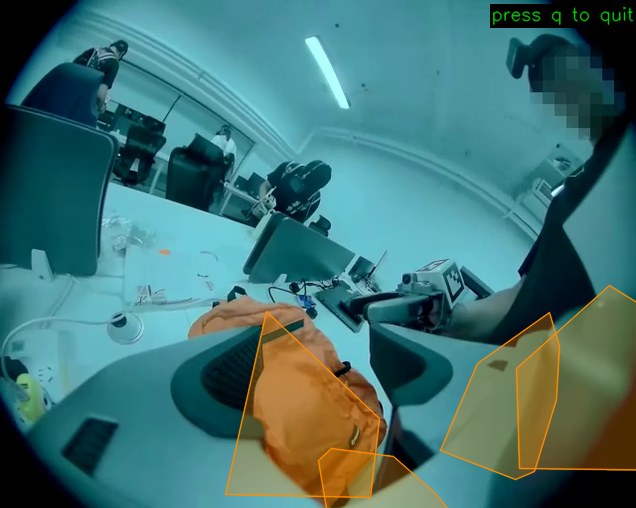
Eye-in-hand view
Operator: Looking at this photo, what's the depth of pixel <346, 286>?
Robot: 3.3 ft
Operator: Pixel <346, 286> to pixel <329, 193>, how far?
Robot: 6.5 ft
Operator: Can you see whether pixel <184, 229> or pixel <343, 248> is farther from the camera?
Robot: pixel <343, 248>
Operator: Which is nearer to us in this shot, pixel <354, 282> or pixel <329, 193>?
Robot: pixel <354, 282>
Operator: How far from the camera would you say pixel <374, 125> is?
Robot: 7.1 ft
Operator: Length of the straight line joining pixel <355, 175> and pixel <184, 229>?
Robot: 8.4 ft
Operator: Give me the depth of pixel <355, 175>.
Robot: 7.8 ft
